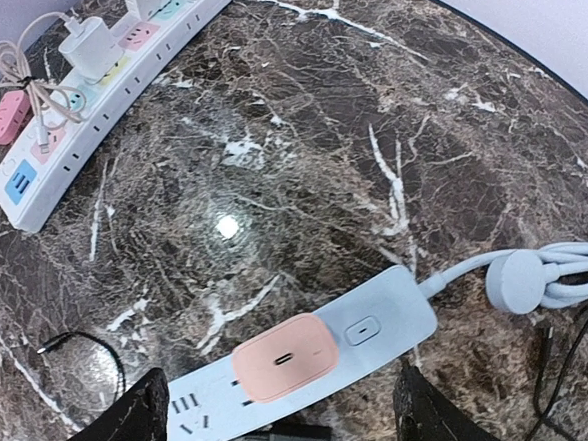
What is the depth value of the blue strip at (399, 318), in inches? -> 6.7
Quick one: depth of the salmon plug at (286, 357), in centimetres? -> 13.2
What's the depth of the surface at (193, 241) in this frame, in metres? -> 0.224
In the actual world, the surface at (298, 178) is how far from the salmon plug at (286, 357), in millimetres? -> 129
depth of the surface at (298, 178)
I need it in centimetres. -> 23.0
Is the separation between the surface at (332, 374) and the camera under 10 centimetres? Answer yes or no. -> No
